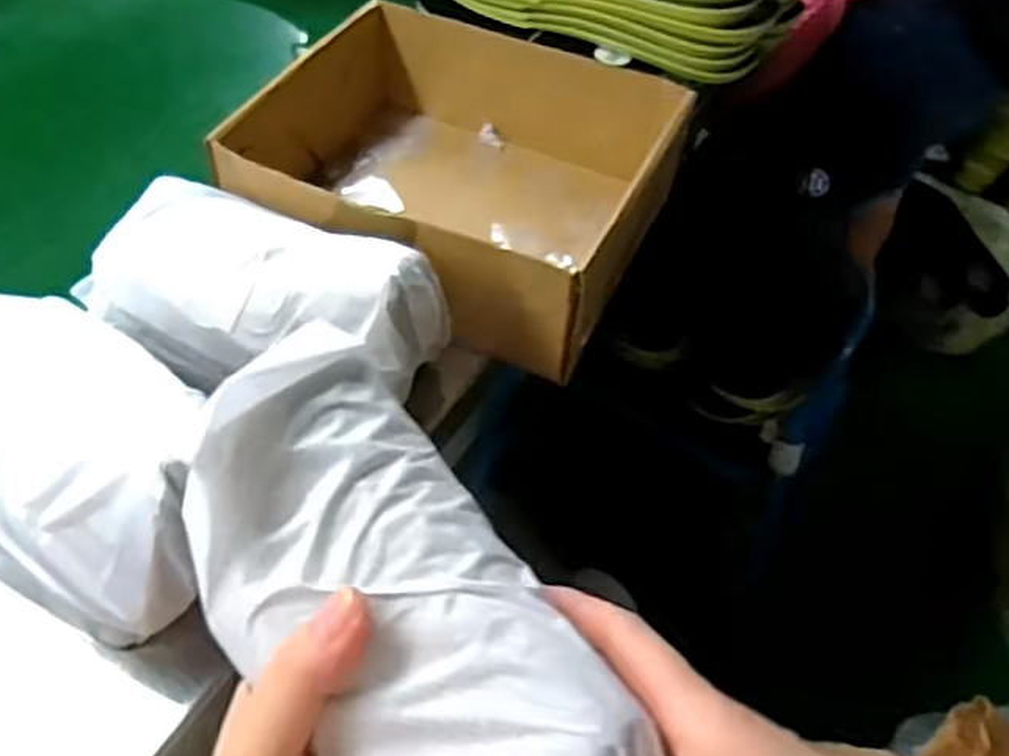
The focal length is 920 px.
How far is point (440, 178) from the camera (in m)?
0.600
